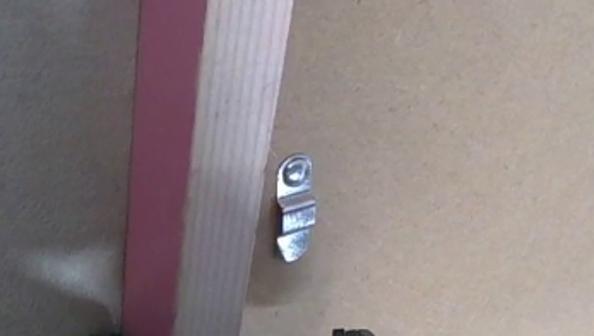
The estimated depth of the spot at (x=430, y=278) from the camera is 19 cm.
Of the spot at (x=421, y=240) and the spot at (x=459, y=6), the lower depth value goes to the spot at (x=459, y=6).
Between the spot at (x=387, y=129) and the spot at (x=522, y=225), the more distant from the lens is the spot at (x=522, y=225).
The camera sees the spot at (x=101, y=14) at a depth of 12 cm.
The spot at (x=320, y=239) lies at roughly 16 cm from the camera.
